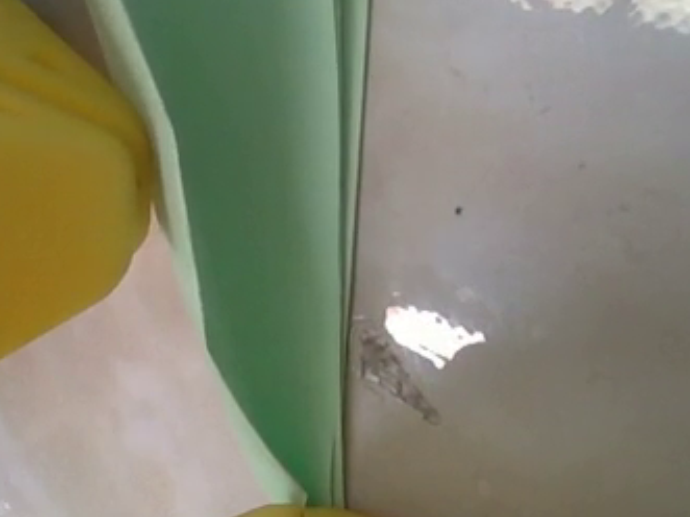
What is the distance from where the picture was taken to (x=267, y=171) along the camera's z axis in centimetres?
7.9

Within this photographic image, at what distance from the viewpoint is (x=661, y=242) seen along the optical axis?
0.204 ft

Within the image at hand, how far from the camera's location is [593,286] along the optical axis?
66mm

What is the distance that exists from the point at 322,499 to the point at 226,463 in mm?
17

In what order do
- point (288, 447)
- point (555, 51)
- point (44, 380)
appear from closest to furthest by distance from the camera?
point (555, 51), point (288, 447), point (44, 380)

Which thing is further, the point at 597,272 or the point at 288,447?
the point at 288,447

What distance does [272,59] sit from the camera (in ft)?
0.25

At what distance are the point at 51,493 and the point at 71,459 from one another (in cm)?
1.1

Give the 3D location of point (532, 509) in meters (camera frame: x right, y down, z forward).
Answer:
(0.017, 0.022, 0.074)

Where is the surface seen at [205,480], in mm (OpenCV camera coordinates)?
(-17, 28, 102)

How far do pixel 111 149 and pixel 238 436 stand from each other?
38 mm

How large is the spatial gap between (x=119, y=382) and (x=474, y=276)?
5.8cm

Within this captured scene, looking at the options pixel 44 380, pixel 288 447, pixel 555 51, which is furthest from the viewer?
pixel 44 380

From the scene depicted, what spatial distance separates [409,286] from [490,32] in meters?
0.02

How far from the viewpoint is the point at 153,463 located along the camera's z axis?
0.357 ft

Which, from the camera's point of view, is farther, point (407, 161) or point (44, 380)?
point (44, 380)

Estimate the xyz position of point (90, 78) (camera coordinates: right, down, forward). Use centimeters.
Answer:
(-2.7, -1.9, 8.5)

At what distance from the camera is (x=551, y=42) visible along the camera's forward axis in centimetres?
6.4

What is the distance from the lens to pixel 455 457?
7.8 centimetres

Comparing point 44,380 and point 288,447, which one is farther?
point 44,380

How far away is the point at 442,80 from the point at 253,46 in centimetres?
1.9

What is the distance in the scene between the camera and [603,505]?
0.228 ft

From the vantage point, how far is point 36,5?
10.4cm
